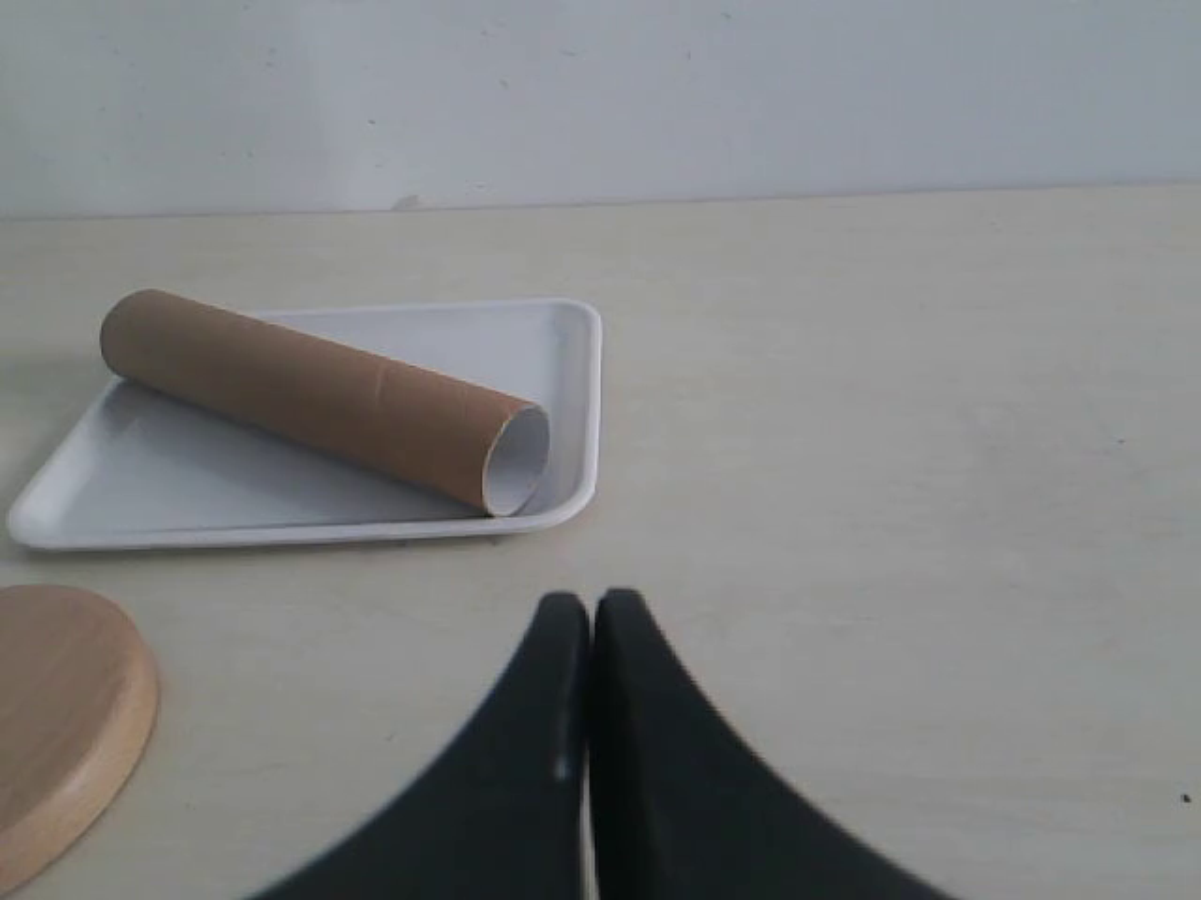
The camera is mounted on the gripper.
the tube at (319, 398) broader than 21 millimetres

Yes

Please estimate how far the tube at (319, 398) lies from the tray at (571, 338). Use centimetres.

15.4

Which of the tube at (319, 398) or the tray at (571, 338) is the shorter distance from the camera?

tube

